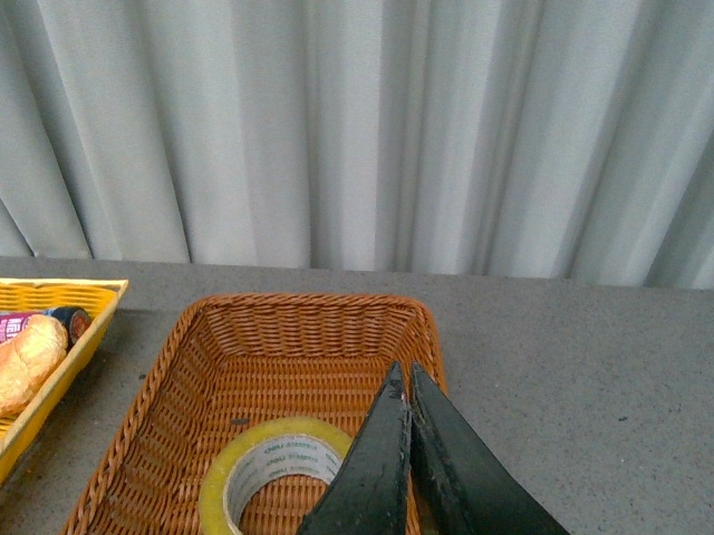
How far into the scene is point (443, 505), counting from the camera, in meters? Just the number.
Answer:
0.066
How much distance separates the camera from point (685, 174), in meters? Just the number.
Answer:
0.526
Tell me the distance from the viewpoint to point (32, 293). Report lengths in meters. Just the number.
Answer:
0.484
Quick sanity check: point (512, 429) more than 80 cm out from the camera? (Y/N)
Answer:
N
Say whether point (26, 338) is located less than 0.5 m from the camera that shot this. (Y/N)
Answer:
Y
